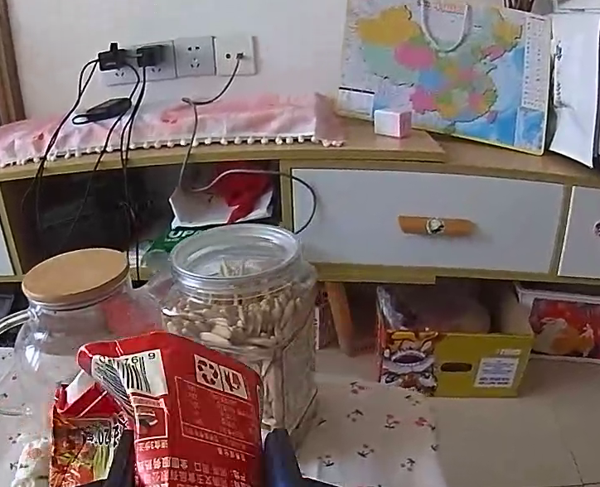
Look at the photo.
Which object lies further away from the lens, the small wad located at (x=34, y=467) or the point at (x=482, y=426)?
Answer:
point at (x=482, y=426)
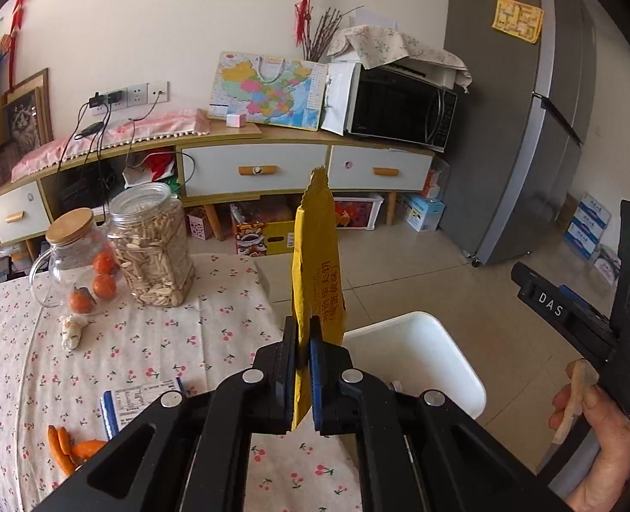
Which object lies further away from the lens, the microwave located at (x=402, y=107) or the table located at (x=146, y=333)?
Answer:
microwave
